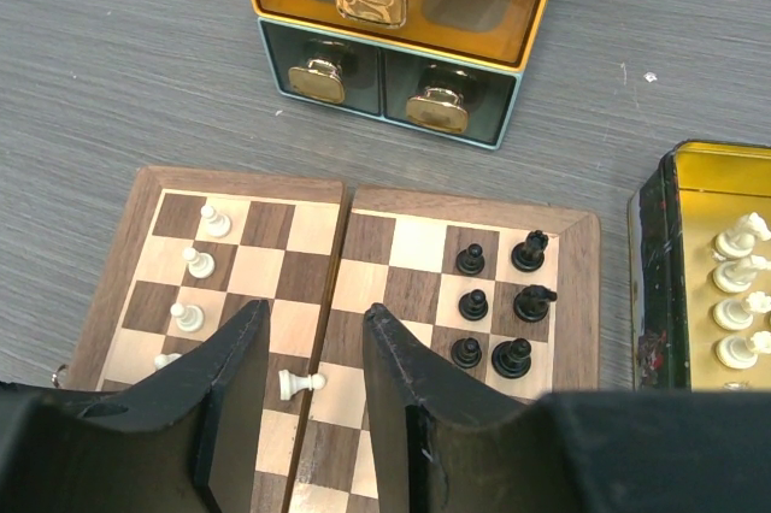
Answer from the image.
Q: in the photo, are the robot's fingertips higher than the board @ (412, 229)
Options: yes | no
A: no
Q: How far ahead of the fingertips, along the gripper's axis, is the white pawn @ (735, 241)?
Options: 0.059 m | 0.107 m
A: 0.107 m
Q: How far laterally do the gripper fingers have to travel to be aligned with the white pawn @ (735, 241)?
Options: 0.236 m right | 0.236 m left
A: 0.236 m right
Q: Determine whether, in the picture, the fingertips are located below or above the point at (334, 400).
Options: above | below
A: above
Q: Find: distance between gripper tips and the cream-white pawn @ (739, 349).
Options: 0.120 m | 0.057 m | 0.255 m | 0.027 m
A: 0.255 m
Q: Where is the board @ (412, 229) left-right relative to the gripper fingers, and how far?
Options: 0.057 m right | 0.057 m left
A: 0.057 m right
